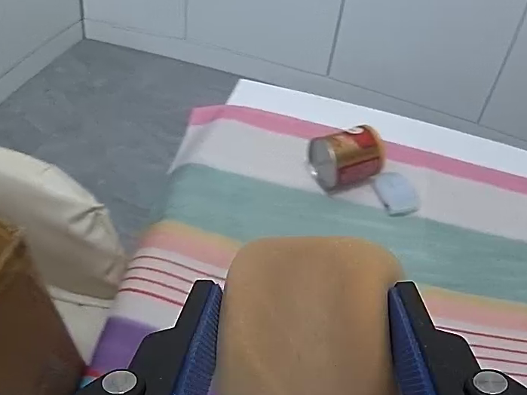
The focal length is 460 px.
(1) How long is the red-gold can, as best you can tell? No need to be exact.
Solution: 78 mm.
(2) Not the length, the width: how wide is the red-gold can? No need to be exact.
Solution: 54 mm.
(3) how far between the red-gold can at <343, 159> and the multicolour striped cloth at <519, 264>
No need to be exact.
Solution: 219 mm.
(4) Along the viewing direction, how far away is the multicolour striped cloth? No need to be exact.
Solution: 444 mm.
